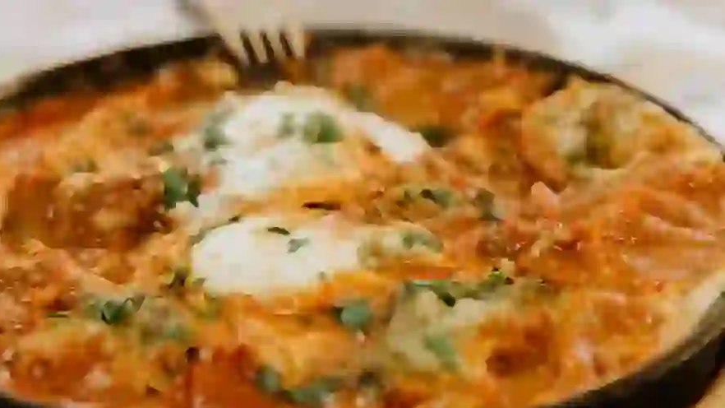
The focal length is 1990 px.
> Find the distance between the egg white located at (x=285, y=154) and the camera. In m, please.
0.493 meters
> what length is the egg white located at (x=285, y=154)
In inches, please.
2.5 inches
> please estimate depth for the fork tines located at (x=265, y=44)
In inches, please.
22.1 inches
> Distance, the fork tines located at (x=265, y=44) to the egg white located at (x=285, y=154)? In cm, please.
7.7 centimeters
